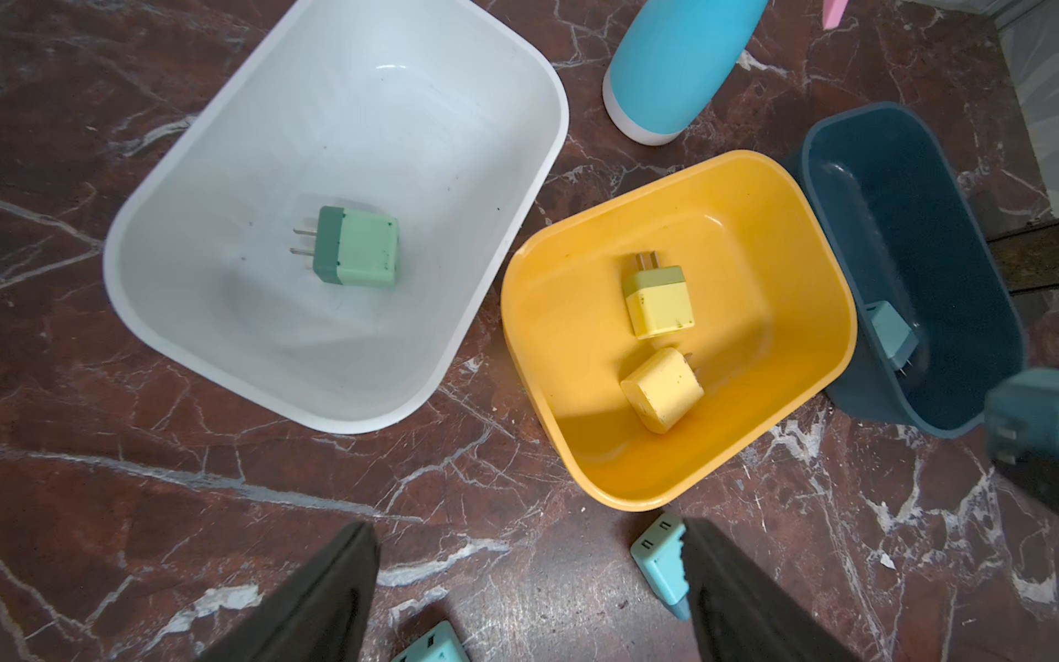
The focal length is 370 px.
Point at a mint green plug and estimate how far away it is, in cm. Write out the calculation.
Pixel: (357, 246)
Edges: (349, 285), (361, 210)
Apparent span = sqrt((361 - 349)^2 + (285 - 210)^2) = 76 px
Real span: about 4.4 cm
Distance = focal length * real span / apparent span = 370 * 4.4 / 76 = 21.4 cm
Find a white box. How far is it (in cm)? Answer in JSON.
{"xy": [188, 299], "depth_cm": 19.9}
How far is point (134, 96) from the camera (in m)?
0.236
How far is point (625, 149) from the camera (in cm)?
32.1
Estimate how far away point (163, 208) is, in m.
0.180
